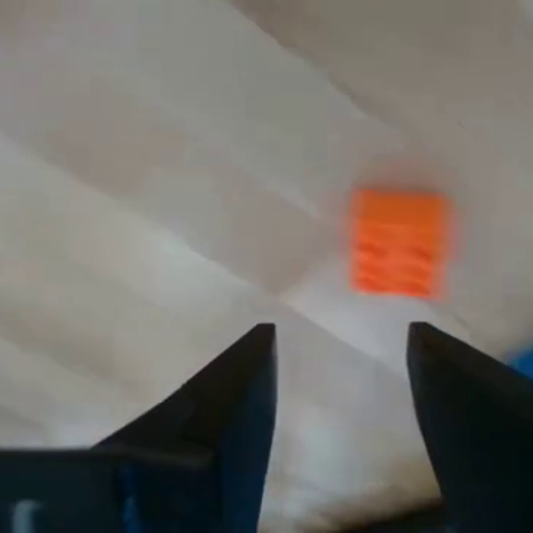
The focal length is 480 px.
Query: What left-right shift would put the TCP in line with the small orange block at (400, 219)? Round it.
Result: 2 centimetres right
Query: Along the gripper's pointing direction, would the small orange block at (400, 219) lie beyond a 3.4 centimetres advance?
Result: yes
